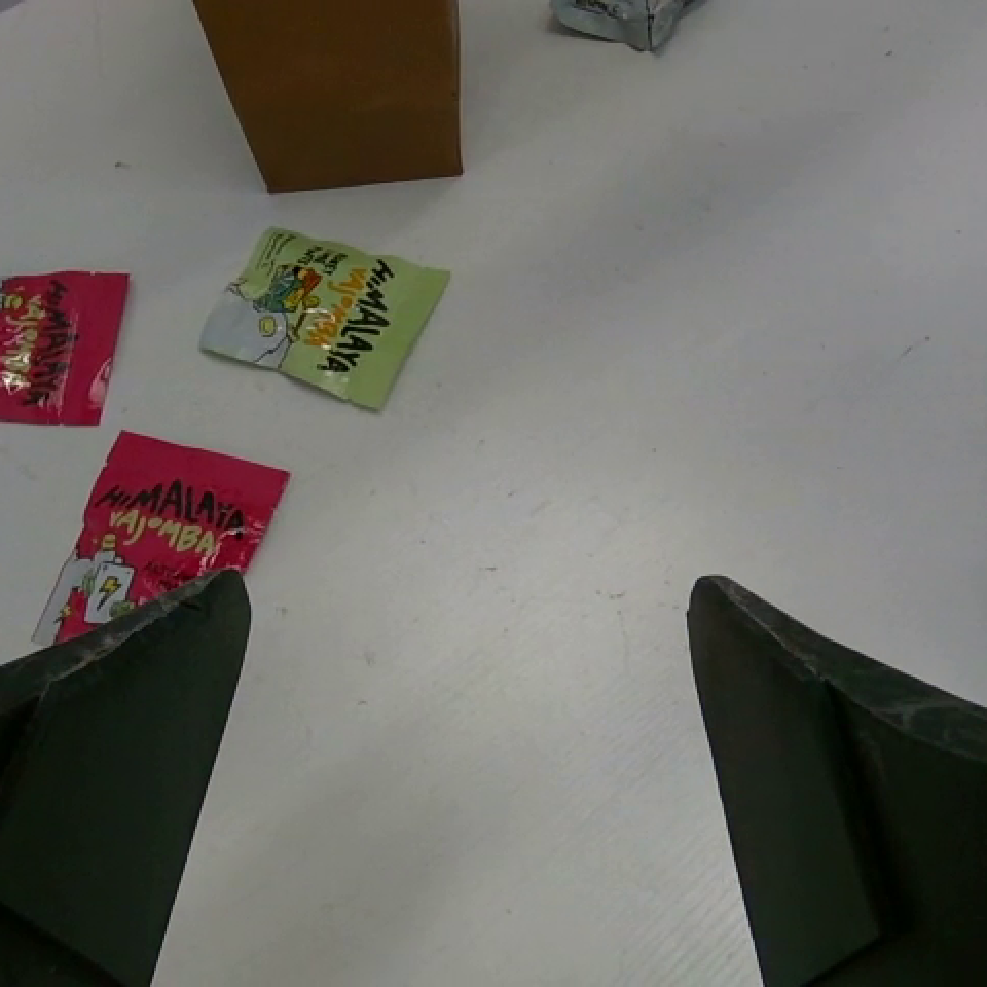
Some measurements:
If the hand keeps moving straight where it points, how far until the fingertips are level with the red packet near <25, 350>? Looks like 23.5 cm.
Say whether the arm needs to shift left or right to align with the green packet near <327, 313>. My answer: left.
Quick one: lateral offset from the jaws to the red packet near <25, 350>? That's 23.5 cm to the left.
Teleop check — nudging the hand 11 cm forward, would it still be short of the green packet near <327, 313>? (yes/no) yes
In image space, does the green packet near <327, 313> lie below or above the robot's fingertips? The green packet near <327, 313> appears above the robot's fingertips in the frame.
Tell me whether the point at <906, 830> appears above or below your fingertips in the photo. In the photo, the point at <906, 830> is below the fingertips.
